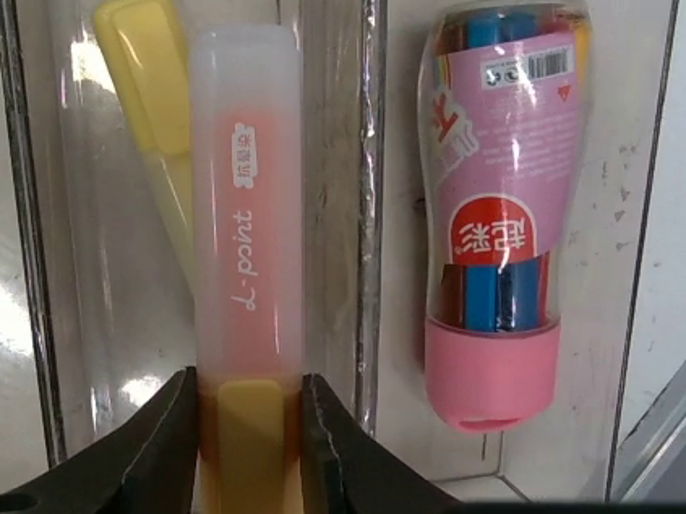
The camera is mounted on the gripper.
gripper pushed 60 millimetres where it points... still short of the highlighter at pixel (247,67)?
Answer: No
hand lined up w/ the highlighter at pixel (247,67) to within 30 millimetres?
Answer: No
